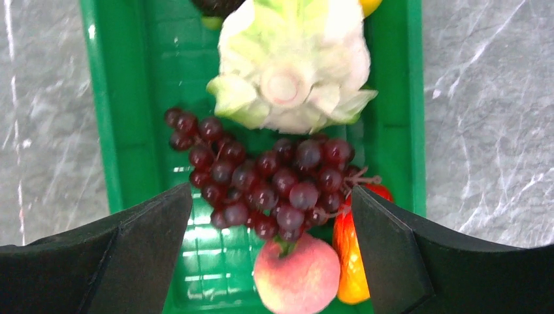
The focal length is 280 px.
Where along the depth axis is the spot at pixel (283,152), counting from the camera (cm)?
Approximately 23.1 centimeters
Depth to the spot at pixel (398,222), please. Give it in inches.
Approximately 3.6 inches
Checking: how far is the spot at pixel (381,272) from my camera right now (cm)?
Approximately 10.5 centimeters
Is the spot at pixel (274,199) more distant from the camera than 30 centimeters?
No
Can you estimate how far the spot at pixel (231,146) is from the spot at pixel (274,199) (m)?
Approximately 0.060 meters
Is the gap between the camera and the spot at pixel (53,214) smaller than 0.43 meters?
Yes
